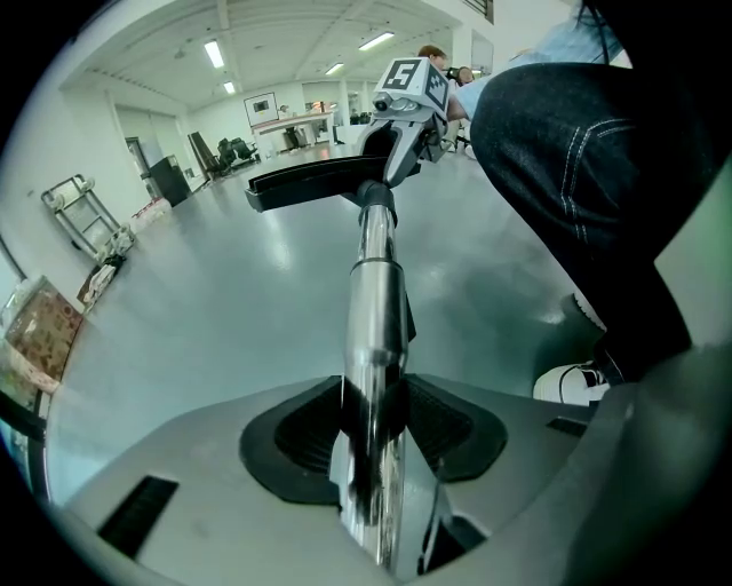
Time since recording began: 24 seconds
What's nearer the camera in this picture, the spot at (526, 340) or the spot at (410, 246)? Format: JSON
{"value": "spot at (526, 340)"}
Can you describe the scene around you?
I'm in a large white-walled room with a shiny grey-green floor and a shiny metal pole in front of me. A person in dark jeans is close by on the right, near a grey device marked with black-and-white square patterns. Furniture and other items stand along the walls in the background.
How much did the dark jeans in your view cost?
I can't tell what the jeans cost from this photo.
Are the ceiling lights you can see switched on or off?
Switched on
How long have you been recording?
24 seconds
